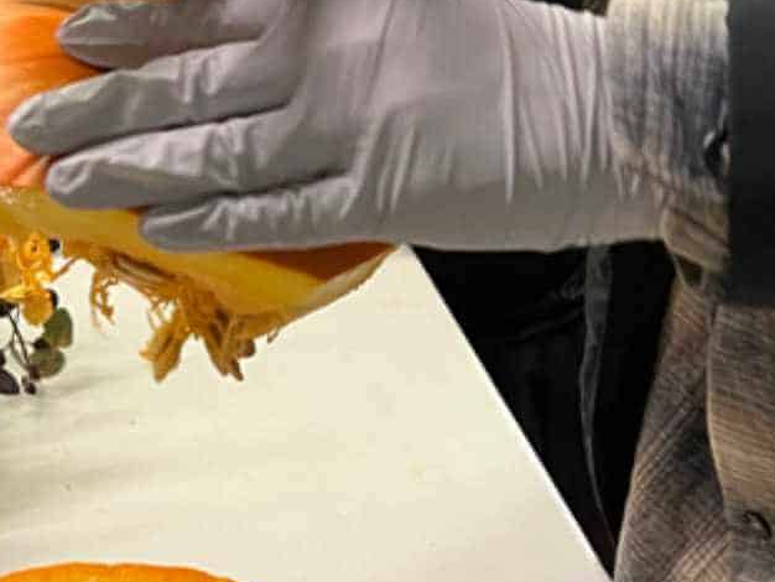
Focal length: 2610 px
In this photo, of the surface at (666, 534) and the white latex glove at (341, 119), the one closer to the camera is the white latex glove at (341, 119).
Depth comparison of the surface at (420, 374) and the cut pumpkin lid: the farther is the surface at (420, 374).
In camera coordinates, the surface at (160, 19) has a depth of 0.857 m.
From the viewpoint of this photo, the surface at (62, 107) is 0.839 m away.
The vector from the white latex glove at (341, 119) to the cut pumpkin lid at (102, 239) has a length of 0.096 m.
